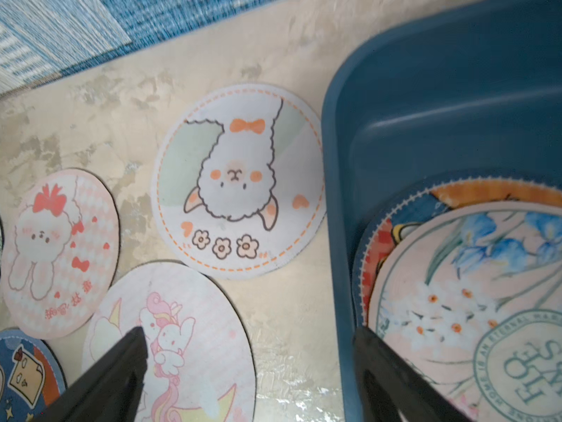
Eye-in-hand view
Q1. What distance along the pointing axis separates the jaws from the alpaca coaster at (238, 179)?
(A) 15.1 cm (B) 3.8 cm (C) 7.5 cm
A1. A

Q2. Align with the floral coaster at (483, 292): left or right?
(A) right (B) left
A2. A

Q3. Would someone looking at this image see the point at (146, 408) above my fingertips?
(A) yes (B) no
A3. B

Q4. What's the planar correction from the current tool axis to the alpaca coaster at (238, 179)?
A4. left: 1.3 cm and up: 1.1 cm

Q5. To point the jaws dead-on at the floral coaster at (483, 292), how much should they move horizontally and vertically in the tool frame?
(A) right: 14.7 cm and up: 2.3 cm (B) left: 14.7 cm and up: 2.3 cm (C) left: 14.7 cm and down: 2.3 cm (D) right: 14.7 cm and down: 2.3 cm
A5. D

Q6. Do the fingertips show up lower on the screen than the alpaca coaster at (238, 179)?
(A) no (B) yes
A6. B

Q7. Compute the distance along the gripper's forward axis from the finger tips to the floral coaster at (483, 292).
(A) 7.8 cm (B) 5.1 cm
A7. B

